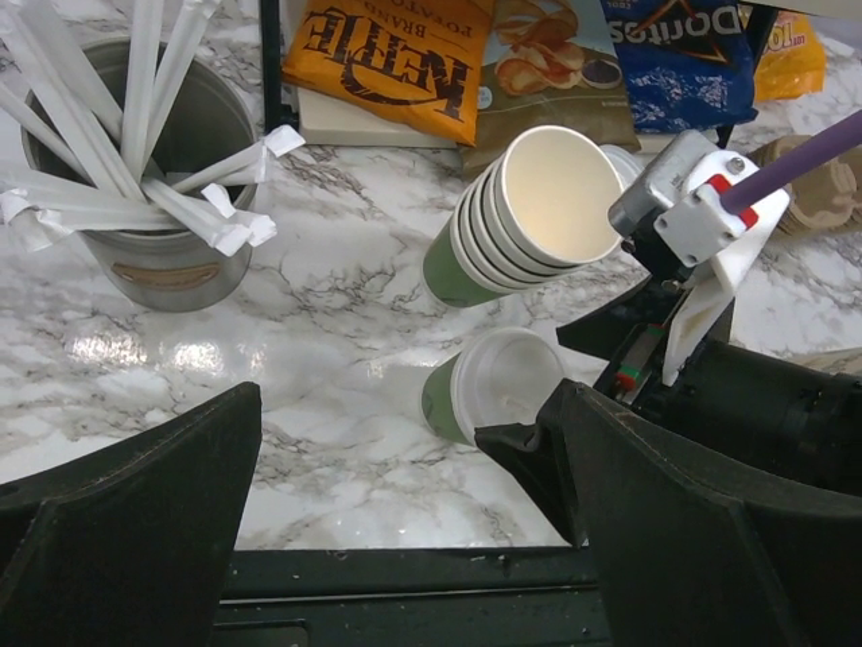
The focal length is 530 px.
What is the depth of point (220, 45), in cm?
43.9
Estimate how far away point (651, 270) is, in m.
0.178
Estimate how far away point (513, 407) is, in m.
0.338
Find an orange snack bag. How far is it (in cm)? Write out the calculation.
Position in the image: (402, 59)
Edge pixels: (291, 46), (479, 72)
Apparent size = √((479 − 291)² + (72 − 46)²) = 190 px
Actual size ≈ 15.7 cm
Distance from the camera = focal length × actual size / apparent size = 530 × 15.7 / 190 = 43.8 cm
